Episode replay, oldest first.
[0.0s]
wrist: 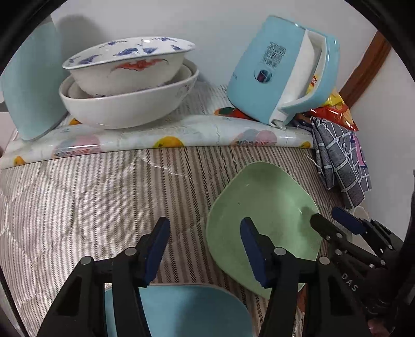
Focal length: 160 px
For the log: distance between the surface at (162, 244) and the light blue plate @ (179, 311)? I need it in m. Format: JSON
{"estimate_m": 0.08}
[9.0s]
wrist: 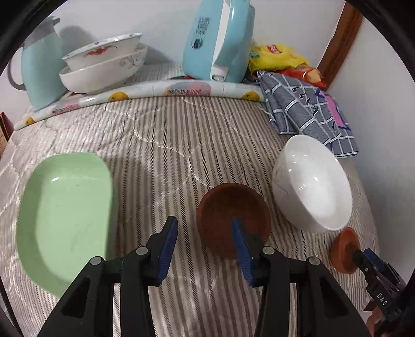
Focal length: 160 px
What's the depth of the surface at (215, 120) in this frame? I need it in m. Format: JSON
{"estimate_m": 0.24}
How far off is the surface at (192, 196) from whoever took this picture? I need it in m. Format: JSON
{"estimate_m": 0.17}
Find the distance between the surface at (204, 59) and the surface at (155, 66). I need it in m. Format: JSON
{"estimate_m": 0.16}
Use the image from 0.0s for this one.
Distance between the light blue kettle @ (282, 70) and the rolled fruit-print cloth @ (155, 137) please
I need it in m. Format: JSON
{"estimate_m": 0.21}
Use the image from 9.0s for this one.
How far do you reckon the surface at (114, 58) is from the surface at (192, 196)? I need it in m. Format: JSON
{"estimate_m": 0.27}
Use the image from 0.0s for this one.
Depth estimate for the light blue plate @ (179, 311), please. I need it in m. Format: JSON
{"estimate_m": 0.11}
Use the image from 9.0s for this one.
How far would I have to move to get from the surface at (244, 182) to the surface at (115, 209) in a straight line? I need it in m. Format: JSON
{"estimate_m": 0.15}
